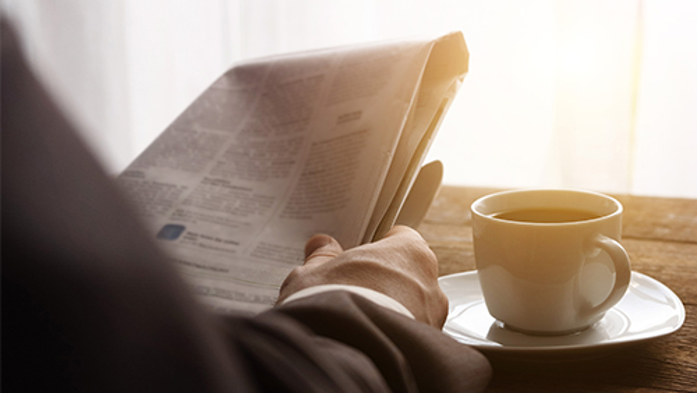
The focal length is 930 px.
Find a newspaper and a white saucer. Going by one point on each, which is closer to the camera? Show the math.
Newspaper: at (292, 160), depth ≈ 76.2 cm
White saucer: at (595, 339), depth ≈ 57.3 cm
Comparison: 57.3 < 76.2
Answer: white saucer
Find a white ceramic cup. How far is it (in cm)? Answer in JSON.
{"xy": [549, 261], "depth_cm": 57.9}
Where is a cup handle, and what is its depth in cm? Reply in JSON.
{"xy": [619, 271], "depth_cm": 57.3}
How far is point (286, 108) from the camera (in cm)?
80.7
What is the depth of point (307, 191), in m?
0.73
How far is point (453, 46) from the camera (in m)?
0.74
